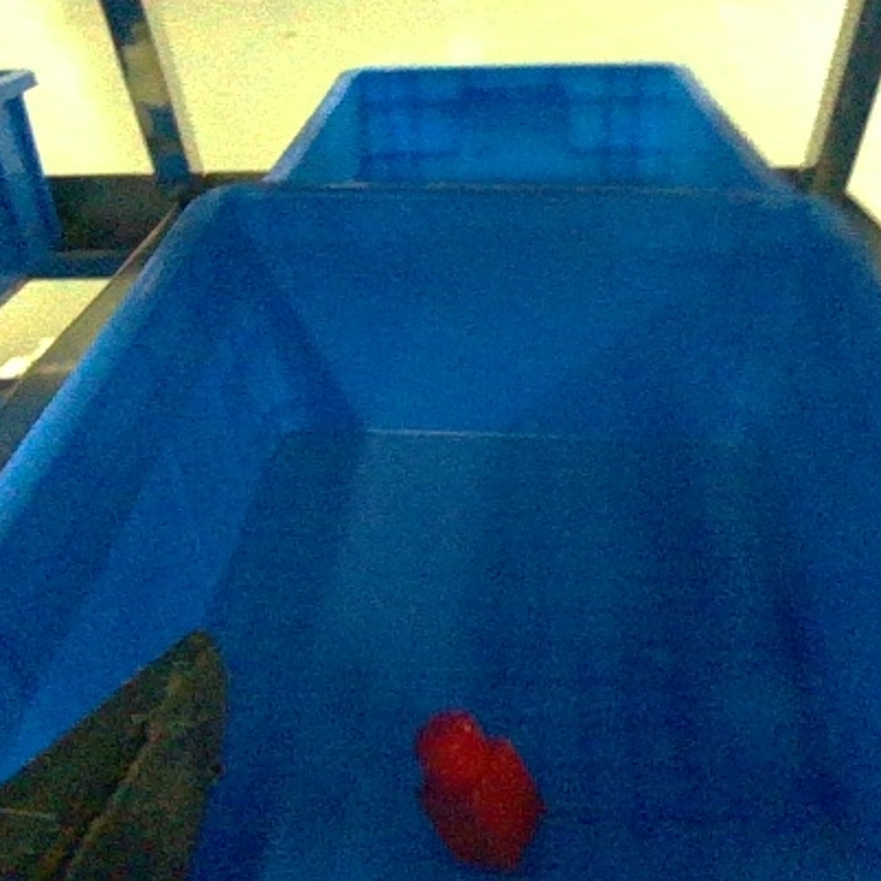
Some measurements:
Q: quick one: does the red block at column 481, row 790 move right or left to get to the blue box at column 93, row 494?
A: Left
Q: Judging by the image, which way, down or up, should the blue box at column 93, row 494 go to reach the red block at column 481, row 790?
A: Down
